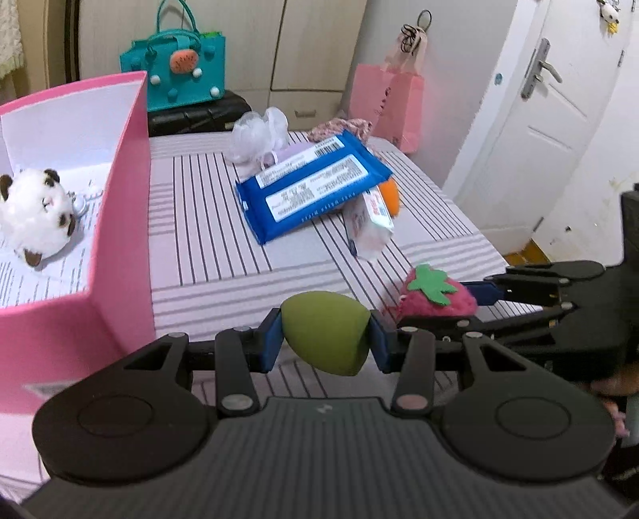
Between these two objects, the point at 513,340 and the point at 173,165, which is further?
the point at 173,165

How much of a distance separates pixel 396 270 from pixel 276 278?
0.106m

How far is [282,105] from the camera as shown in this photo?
109.1cm

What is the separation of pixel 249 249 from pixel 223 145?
18.6 centimetres

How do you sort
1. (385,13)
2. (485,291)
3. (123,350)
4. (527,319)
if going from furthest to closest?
(385,13) → (485,291) → (527,319) → (123,350)

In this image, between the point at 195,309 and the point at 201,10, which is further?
the point at 201,10

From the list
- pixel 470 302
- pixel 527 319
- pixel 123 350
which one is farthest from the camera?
pixel 470 302

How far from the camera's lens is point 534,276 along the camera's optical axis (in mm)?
174

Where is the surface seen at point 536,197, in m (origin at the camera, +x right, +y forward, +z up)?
(0.997, 1.112, 0.225)

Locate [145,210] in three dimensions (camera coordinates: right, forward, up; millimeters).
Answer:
(-152, 224, 30)

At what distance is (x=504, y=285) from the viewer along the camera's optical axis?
19.4 cm

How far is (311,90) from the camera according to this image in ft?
3.613

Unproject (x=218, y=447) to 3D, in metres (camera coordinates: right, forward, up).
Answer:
(-0.020, 0.045, -0.039)

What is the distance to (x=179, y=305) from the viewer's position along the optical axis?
0.188m

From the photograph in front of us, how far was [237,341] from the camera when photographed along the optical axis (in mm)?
94

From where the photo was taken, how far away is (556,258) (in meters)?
1.282

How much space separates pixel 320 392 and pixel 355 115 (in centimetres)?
102.8

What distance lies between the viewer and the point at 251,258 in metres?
0.233

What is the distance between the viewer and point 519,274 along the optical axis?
193 mm

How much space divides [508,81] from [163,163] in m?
0.848

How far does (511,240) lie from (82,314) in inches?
64.81

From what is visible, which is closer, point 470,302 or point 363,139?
point 470,302

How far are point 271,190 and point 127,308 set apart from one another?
180 mm
